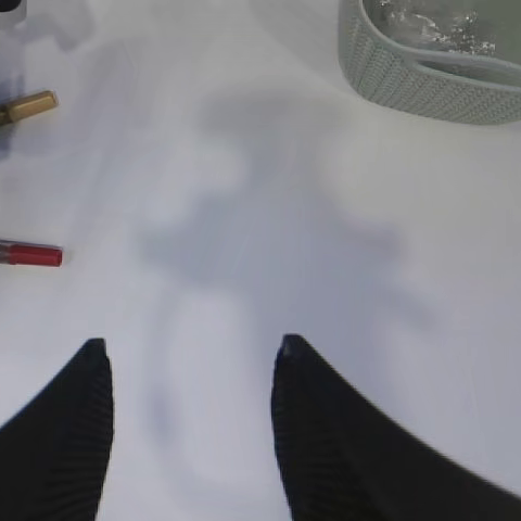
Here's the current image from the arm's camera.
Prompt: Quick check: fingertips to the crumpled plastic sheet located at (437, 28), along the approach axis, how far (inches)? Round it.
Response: 11 in.

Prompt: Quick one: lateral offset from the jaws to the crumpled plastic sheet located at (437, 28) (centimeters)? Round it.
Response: Right 17 cm.

